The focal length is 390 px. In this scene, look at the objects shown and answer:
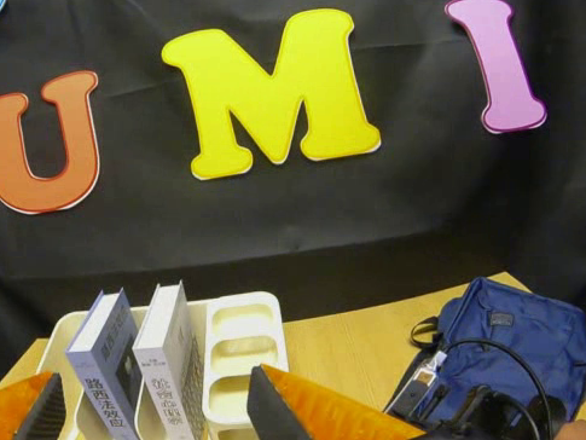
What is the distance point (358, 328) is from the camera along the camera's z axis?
69.0 cm

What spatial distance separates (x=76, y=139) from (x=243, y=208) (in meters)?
0.328

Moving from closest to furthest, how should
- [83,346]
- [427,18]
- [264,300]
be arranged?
[83,346], [264,300], [427,18]

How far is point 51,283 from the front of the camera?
2.121 ft

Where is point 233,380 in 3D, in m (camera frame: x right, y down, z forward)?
(-0.055, 0.206, 0.404)

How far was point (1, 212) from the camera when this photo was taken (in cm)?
59.4

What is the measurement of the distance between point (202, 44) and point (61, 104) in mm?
283

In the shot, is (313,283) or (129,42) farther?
(313,283)

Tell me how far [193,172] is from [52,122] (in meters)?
0.285

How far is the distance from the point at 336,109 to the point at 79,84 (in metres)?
0.452

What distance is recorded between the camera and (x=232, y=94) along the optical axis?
60.2 cm

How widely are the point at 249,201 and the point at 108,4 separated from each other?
48.1 centimetres

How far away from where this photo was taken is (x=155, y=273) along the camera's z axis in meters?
0.663

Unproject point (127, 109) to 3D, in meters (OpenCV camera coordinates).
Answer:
(-0.271, -0.218, 0.590)

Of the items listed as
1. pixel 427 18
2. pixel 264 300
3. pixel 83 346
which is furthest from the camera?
pixel 427 18

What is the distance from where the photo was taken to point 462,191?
0.689m

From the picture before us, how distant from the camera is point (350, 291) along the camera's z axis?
0.728m

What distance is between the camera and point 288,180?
2.144 feet

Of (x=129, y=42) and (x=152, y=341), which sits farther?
(x=129, y=42)

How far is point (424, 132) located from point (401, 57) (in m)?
0.150

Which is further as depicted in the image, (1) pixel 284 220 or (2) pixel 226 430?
(1) pixel 284 220

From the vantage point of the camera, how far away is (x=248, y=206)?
0.655m

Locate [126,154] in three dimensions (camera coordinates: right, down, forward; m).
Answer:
(-0.280, -0.131, 0.607)
